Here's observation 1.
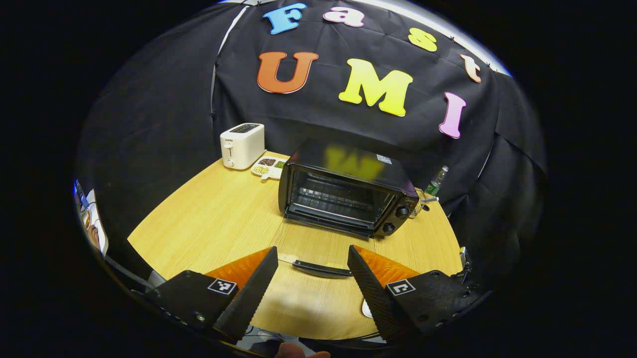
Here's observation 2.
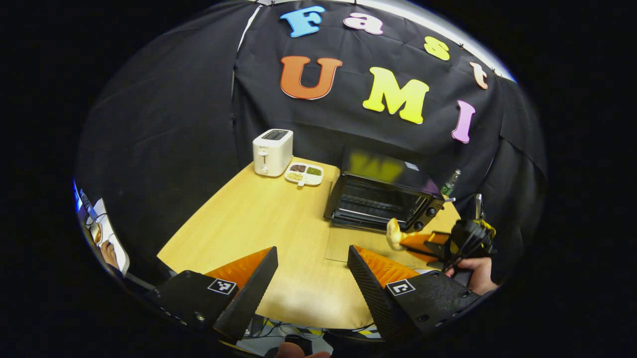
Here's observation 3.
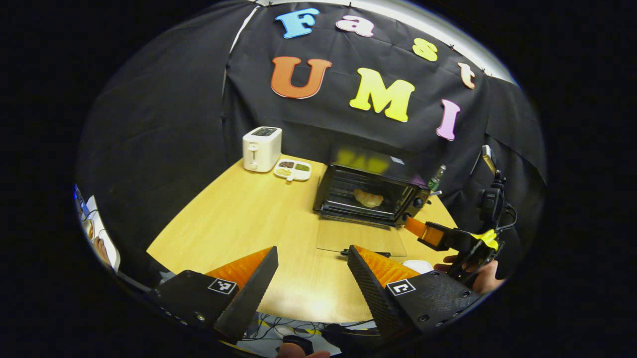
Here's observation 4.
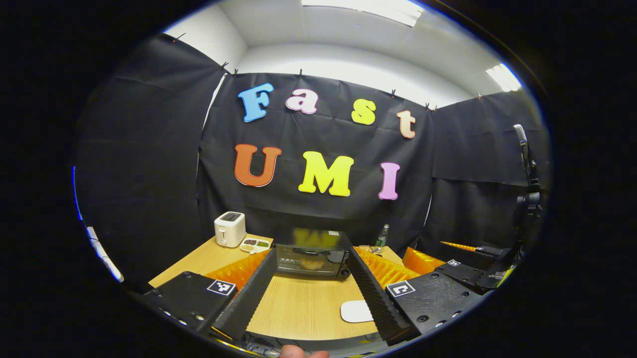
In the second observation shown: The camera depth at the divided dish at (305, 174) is 0.621 m.
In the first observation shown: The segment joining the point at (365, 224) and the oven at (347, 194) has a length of 0.126 m.
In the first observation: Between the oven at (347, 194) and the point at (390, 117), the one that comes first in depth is the oven at (347, 194).
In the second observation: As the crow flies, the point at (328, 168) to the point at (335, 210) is 0.334 m.
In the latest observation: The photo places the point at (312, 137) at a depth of 0.955 m.
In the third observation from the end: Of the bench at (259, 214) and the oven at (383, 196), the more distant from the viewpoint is the oven.
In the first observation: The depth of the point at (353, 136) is 0.715 m.
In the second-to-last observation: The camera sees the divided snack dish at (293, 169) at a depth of 0.632 m.
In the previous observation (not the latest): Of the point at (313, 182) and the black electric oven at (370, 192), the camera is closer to the black electric oven at (370, 192).
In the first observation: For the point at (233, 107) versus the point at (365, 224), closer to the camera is the point at (365, 224).
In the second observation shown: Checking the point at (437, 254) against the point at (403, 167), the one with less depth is the point at (437, 254).
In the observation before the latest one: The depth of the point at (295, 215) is 0.447 m.
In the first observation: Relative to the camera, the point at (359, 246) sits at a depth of 0.377 m.
